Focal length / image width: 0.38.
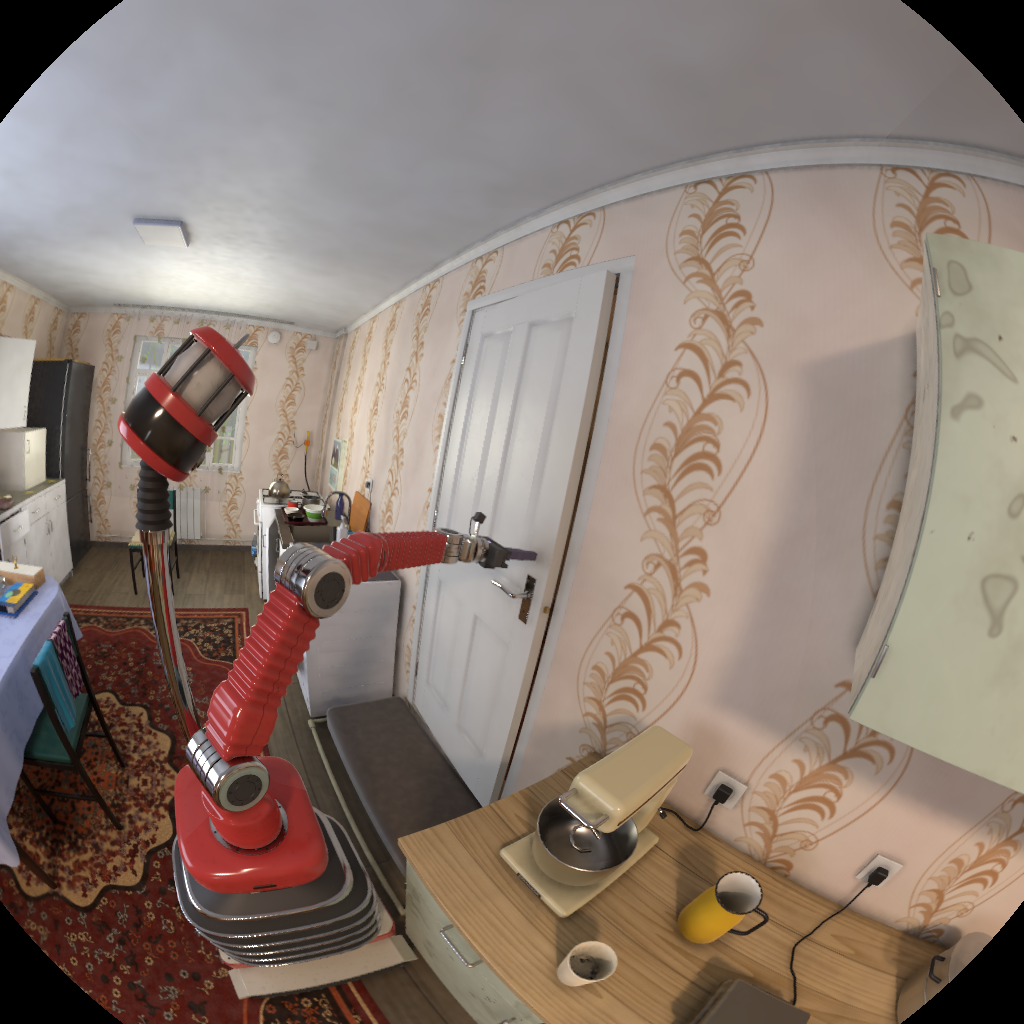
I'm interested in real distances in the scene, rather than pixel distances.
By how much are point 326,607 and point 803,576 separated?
0.85 m

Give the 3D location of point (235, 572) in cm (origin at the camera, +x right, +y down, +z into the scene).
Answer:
(-271.2, 59.3, 309.9)

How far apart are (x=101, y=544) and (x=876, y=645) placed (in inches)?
209.66

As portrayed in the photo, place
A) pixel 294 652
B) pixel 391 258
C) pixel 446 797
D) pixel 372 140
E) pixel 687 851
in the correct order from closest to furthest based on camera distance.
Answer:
1. pixel 294 652
2. pixel 687 851
3. pixel 372 140
4. pixel 446 797
5. pixel 391 258

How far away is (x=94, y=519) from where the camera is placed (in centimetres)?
238.3

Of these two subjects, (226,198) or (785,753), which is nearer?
(785,753)

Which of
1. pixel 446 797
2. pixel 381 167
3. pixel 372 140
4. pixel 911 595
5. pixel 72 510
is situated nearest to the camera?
pixel 911 595

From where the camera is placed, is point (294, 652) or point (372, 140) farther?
point (372, 140)

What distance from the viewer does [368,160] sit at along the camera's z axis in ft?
2.78

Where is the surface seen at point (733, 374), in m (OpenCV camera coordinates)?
(0.472, -0.293, 0.697)

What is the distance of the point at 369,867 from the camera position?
0.99 meters

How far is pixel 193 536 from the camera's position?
3.13 m

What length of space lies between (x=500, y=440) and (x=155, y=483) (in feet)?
3.42

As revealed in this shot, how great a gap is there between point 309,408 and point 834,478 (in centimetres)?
438.9

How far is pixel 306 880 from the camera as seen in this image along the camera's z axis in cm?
43.8

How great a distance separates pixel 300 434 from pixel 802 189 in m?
4.43

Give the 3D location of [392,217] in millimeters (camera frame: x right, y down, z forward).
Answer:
(-508, -1251, 1259)

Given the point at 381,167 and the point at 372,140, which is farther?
the point at 381,167

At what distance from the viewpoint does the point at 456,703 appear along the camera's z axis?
1486 millimetres

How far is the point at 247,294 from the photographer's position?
2.26 m

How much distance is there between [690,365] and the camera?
0.78 metres

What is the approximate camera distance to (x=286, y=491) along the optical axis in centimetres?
278.2

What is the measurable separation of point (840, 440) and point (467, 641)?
1.34 metres
